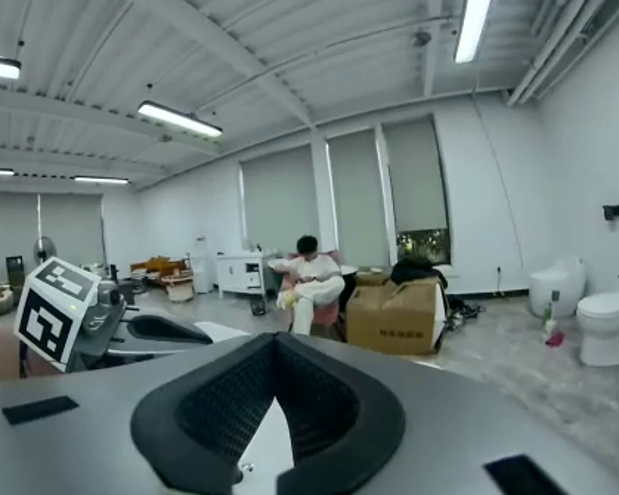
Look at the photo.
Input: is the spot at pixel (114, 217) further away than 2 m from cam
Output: yes
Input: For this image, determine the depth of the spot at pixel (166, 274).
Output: Roughly 3.75 m from the viewpoint.
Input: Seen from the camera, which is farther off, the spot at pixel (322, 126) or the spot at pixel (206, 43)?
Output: The spot at pixel (322, 126) is the farther one.
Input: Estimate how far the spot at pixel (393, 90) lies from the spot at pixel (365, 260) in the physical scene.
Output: About 2.35 m, straight-line.
